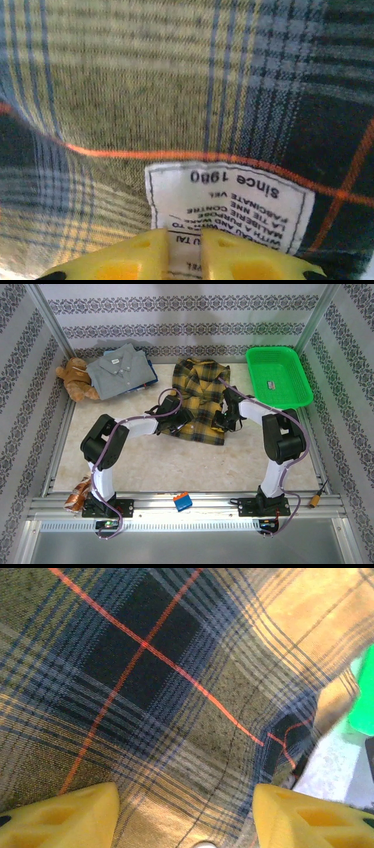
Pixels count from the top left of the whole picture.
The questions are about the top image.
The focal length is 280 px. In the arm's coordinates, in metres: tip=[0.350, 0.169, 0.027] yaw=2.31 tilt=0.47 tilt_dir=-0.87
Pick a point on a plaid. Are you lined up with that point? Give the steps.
Plaid: at (169, 67)
Going straight down, the gripper lands at: (185, 242)
Offset right in the image ≈ 0.000 m
Offset up in the image ≈ 0.058 m
Image right, in the arm's axes = (cos(yaw), sin(yaw)) = (cos(2.31), sin(2.31)) = (-0.674, 0.739)
Image up, in the arm's axes = (-sin(yaw), cos(yaw)) = (-0.739, -0.674)
Move = offset right × image right + offset up × image up = 0.000 × (-0.674, 0.739) + 0.058 × (-0.739, -0.674) = (-0.043, -0.039) m
New position = tip + move = (0.350, 0.169) + (-0.043, -0.039) = (0.307, 0.130) m
Distance to move = √((-0.043)² + (-0.039)²) = 0.058 m
Lined up (within 0.02 m)? 0.058 ≥ 0.02, so no
